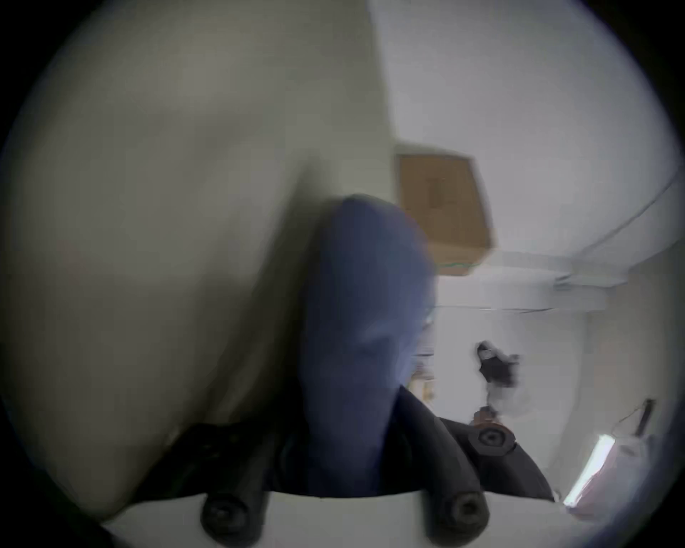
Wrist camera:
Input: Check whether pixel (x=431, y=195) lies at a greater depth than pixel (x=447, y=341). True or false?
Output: false
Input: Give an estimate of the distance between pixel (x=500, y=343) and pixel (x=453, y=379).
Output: Just about 0.98 metres.
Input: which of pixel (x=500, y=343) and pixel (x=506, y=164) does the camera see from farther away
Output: Pixel (x=500, y=343) is further away.
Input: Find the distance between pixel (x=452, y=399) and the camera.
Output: Roughly 2.41 metres.
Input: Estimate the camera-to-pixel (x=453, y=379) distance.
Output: I'd estimate 2.51 metres.
